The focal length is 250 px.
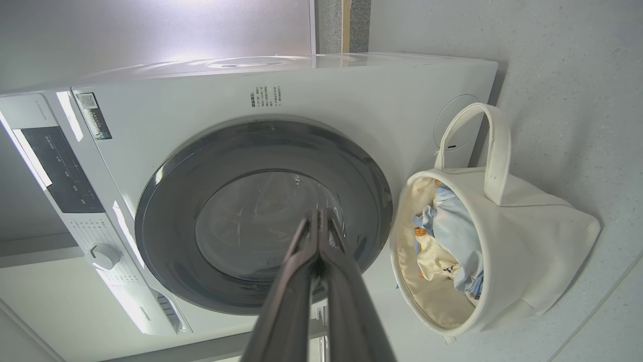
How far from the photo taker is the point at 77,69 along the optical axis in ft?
3.56

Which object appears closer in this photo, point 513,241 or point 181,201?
point 513,241

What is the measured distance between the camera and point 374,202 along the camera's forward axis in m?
0.48

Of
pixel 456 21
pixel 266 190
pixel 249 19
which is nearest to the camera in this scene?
pixel 266 190

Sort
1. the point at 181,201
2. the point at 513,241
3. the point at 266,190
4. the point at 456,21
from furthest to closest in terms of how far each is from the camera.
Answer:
the point at 456,21 > the point at 266,190 > the point at 181,201 > the point at 513,241

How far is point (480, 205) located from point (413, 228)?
251mm

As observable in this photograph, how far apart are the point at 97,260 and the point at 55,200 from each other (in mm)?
134

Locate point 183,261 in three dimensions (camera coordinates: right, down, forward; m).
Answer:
(-0.266, 0.161, 0.480)

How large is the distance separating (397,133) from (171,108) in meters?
0.38

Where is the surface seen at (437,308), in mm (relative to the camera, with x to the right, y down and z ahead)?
(238, 262, 491)

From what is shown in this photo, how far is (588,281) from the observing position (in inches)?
14.53

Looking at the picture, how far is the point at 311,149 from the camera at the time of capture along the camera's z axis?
405 millimetres

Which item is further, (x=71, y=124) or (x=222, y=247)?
(x=222, y=247)

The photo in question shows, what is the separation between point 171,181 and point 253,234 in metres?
0.22

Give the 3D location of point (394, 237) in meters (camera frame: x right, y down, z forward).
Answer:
(0.178, 0.139, 0.593)

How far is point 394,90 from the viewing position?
43.2 cm

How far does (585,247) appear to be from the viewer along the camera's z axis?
1.135 ft

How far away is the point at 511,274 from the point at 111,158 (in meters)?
0.61

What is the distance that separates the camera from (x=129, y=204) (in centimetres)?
42.1

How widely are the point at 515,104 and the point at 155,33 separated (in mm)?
1398

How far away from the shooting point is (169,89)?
1.163 ft

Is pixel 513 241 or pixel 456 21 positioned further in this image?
pixel 456 21

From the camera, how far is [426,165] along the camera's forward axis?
52.5 cm
